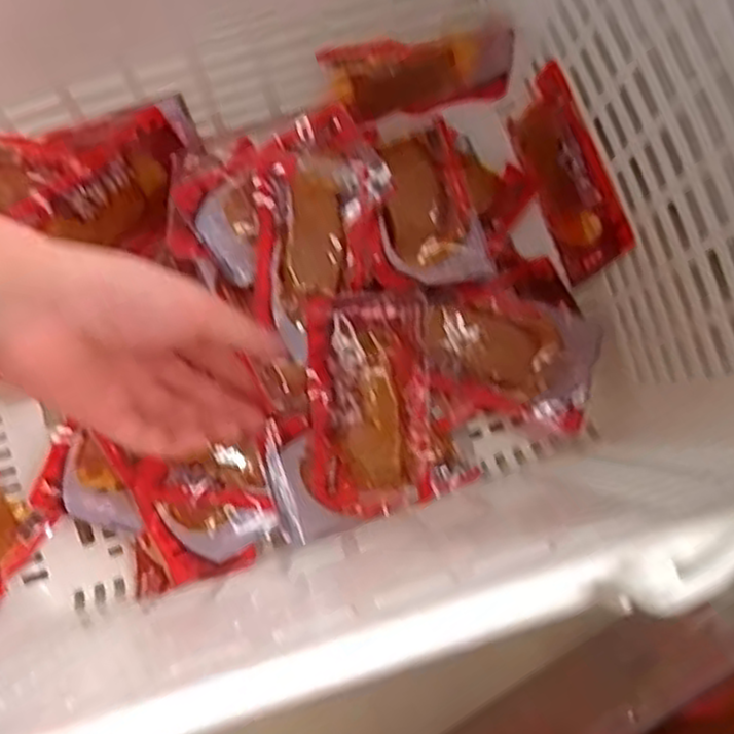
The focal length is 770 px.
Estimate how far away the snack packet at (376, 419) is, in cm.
42.5
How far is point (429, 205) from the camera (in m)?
0.435
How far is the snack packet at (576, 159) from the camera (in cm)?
43.8
